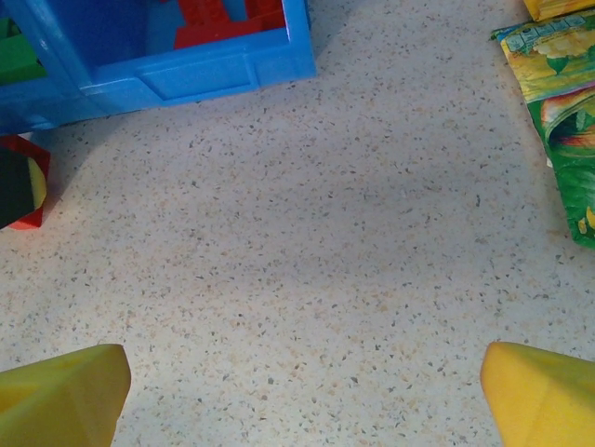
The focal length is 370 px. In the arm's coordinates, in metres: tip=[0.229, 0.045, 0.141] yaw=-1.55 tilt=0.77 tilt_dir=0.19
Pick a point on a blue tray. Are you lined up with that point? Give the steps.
Blue tray: pixel (108, 56)
Spot straight below the gripper: (339, 347)
Gap right in the picture ≈ -0.146 m
Gap up in the picture ≈ 0.192 m
Picture right, in the arm's axes = (cos(yaw), sin(yaw)) = (cos(-1.55), sin(-1.55)) = (0.021, -1.000)
Picture up, in the arm's axes = (-sin(yaw), cos(yaw)) = (1.000, 0.021)
Move = gap right × picture right + gap up × picture up = -0.146 × (0.021, -1.000) + 0.192 × (1.000, 0.021) = (0.189, 0.150) m
Goal = tip + move = (0.229, 0.045) + (0.189, 0.150) = (0.418, 0.195) m
Length of the move = √(0.189² + 0.150²) = 0.241 m
Lined up (within 0.02 m)? 0.241 ≥ 0.02, so no
